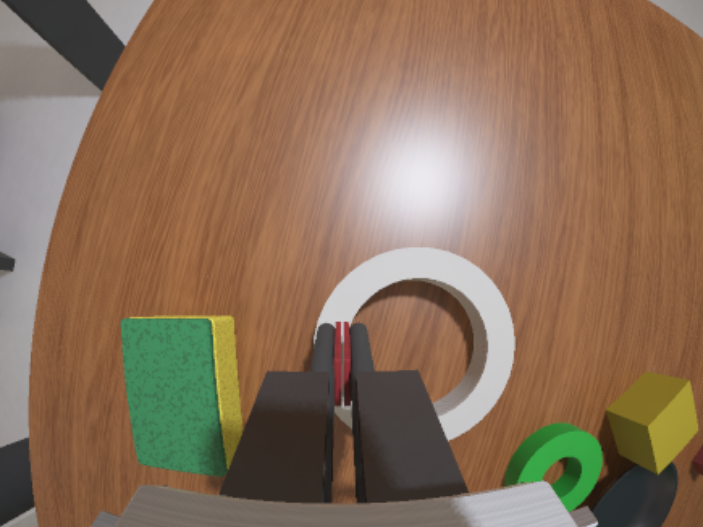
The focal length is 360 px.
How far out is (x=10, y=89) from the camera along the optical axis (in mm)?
1233

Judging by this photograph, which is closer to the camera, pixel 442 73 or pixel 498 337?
pixel 498 337

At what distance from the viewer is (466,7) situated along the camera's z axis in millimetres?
227

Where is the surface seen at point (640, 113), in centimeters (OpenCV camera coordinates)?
(24.7, -12.4, 21.8)

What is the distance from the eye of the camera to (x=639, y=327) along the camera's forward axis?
0.201 m

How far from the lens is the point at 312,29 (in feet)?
0.736

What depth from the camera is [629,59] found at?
22.3 cm

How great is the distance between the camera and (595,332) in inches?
7.95

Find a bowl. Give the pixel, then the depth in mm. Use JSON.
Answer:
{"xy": [632, 511], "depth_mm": 182}

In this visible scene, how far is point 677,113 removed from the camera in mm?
218

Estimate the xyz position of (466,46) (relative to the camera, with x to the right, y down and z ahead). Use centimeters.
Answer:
(8.5, -15.9, 22.2)

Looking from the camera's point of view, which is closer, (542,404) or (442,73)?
(542,404)

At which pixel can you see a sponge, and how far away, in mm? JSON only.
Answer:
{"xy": [183, 392], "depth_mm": 161}

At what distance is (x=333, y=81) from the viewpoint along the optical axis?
0.720 feet

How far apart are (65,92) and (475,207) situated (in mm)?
1935

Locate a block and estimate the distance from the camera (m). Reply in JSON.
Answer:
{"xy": [653, 421], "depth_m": 0.150}

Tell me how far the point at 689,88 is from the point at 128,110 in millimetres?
525

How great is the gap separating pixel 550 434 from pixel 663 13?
467mm

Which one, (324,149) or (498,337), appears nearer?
(498,337)

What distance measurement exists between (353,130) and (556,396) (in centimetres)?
21.8
